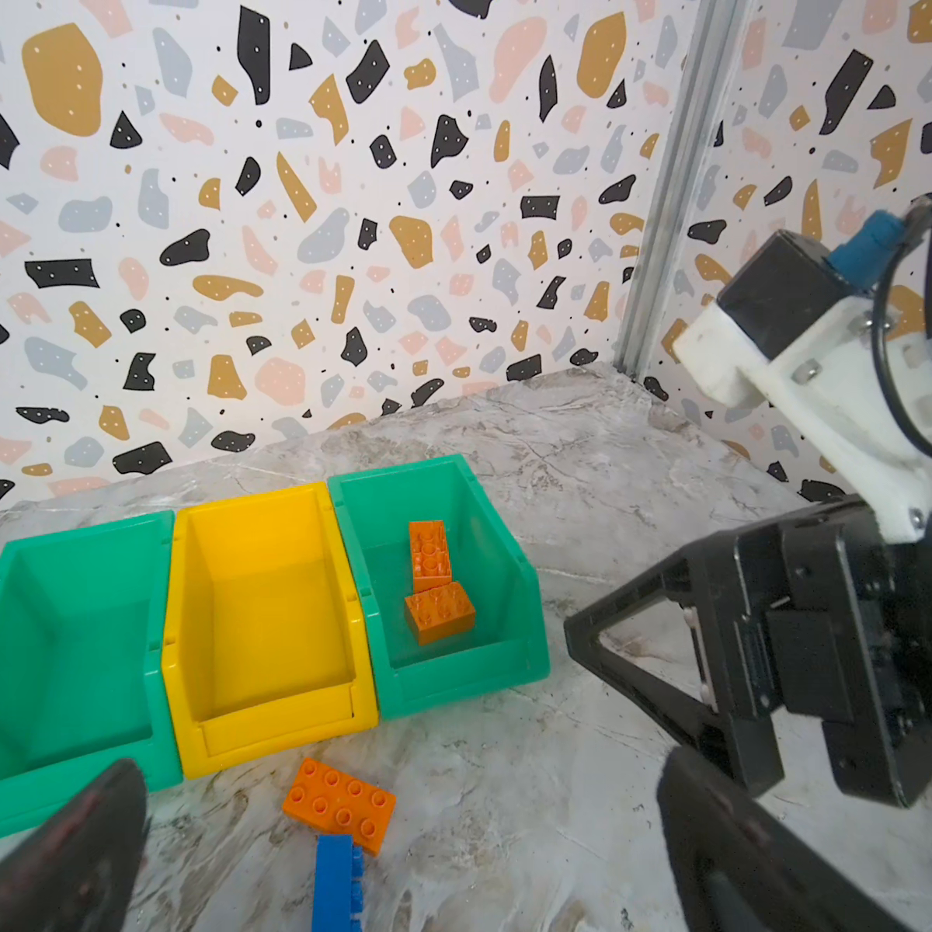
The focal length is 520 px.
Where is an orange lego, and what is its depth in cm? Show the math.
Pixel: (340, 804)
Endpoints: (293, 785), (387, 826)
Size in pixels = √((387 - 293)² + (826 - 785)²) = 103 px
Actual size ≈ 6.2 cm
Distance from the camera = focal length × actual size / size in pixels = 520 × 6.2 / 103 = 31.3 cm
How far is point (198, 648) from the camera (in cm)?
36.1
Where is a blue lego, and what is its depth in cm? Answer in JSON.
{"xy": [340, 856], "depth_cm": 27.7}
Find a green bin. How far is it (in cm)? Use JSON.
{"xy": [480, 662], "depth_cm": 35.1}
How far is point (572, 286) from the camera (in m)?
0.700
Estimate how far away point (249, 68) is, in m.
0.446
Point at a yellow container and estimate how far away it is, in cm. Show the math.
Pixel: (267, 674)
Endpoints: (233, 499), (284, 749)
Size in pixels = √((284 - 233)² + (749 - 499)²) = 255 px
Actual size ≈ 18.4 cm
Distance from the camera = focal length × actual size / size in pixels = 520 × 18.4 / 255 = 37.5 cm
